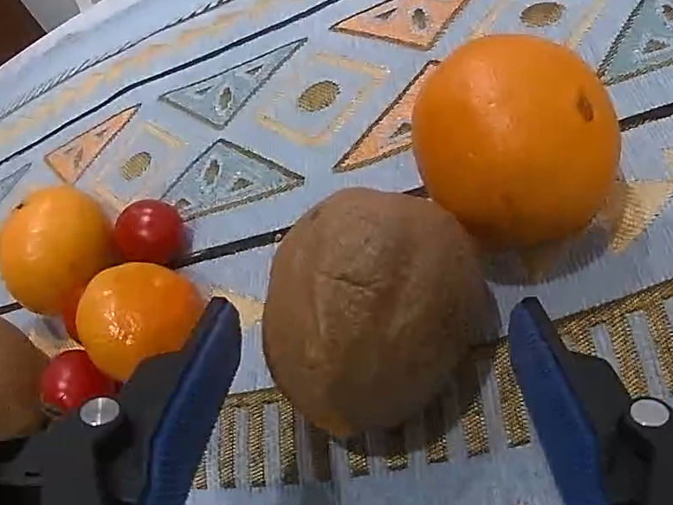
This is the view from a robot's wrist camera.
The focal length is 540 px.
Toward the round kiwi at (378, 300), does the big orange at (517, 136) need to move up or down in the image?
down

which direction does the big orange at (517, 136) need to be dragged to reach the small red tomato at (146, 233), right or left?
left

What camera-frame translation would place the round kiwi at (378, 300) exactly where the small red tomato at (146, 233) is (left/right, up/down, forward/back)?
left: 0.086m; up: 0.004m; forward: 0.077m

